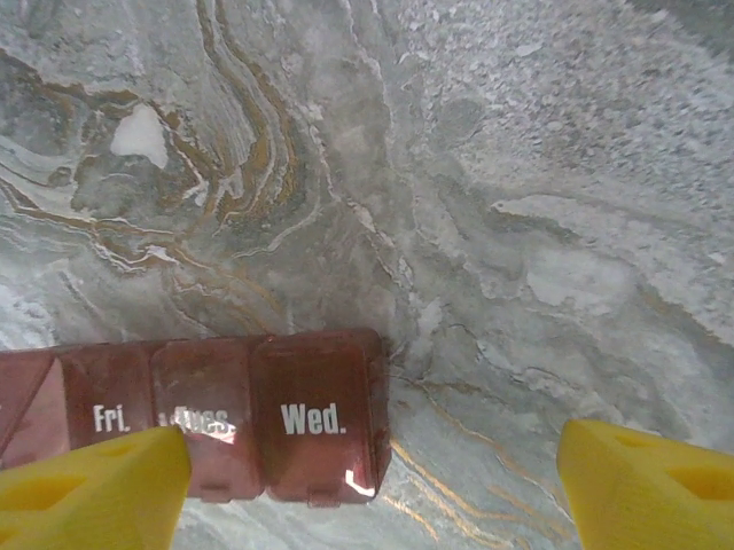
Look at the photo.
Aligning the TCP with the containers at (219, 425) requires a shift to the left.
